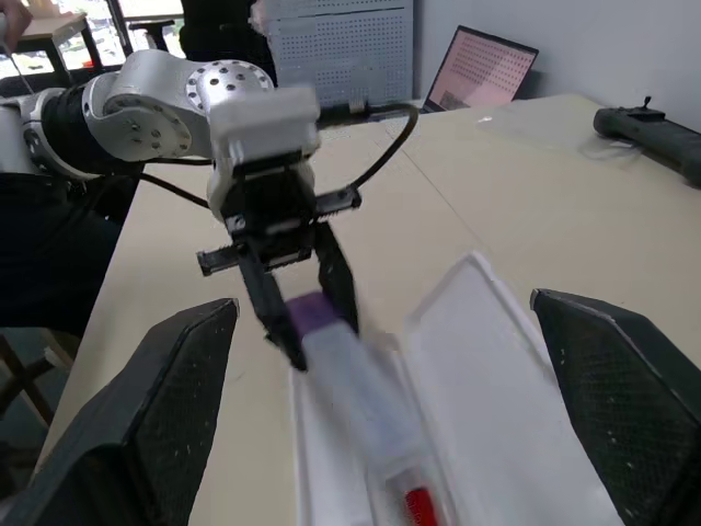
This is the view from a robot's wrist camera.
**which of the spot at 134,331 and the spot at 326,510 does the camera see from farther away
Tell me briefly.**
Looks like the spot at 134,331.

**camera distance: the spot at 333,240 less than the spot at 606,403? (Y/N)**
N.

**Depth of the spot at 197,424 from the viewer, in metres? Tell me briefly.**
0.075 m.

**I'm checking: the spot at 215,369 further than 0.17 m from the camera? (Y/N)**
N.

